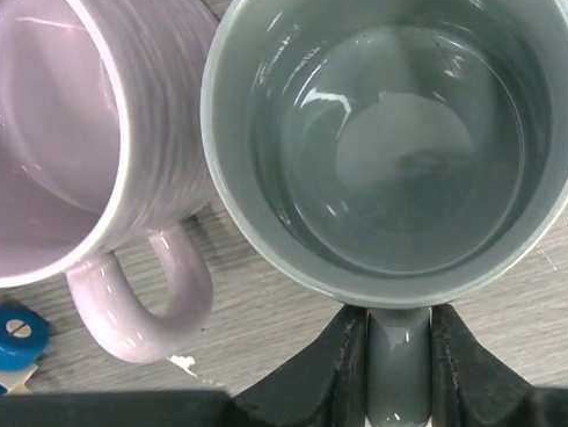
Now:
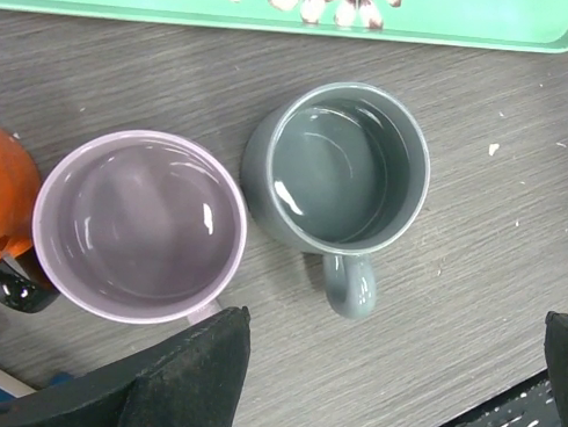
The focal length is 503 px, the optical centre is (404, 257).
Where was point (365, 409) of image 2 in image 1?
hidden
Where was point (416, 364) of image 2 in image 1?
[512, 359]
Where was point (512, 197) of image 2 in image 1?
out of view
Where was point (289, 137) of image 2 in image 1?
out of view
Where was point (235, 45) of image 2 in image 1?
out of view
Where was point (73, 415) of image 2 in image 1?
on the gripper
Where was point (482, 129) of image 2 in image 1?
out of view
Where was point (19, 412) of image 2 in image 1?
on the gripper
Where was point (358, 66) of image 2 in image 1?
out of view
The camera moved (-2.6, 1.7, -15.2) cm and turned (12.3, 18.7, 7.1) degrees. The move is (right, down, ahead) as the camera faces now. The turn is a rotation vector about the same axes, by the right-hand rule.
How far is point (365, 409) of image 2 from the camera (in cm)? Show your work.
Same point in image 1: hidden, so can't triangulate
Depth by eye ≈ 37.2 cm
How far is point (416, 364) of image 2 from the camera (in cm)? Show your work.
Same point in image 1: (512, 359)
Lens distortion: small
Without the rotation = (512, 359) rotated by (-12.3, -18.7, -7.1) degrees = (367, 471)
Shift in y = 471 - 364 = 107 px
Pixels from centre = 471 - 257 = 214 px
Depth = (focal length × move down - pixels from centre × move ahead) / shift = (503 × 1.7 - 214 × (-15.2)) / 107 = (855.1 - (-3252.8)) / 107 = 4107.9 / 107 = 38.4 cm
